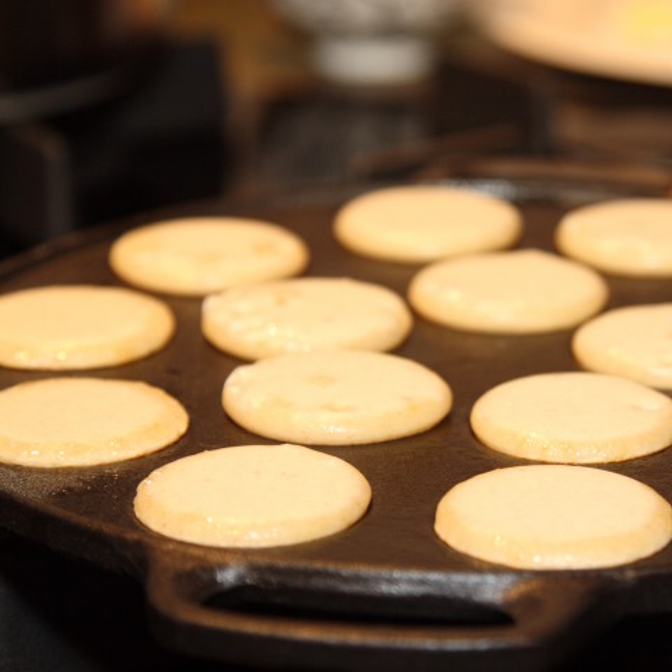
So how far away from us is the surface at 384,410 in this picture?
66.6 cm from the camera.

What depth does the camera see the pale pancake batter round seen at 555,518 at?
Roughly 59.8 cm.

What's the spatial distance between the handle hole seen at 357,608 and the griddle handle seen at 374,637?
roughly 4.4 cm

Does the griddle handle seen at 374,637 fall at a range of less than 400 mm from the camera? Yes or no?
no

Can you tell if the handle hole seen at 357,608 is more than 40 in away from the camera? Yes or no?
no

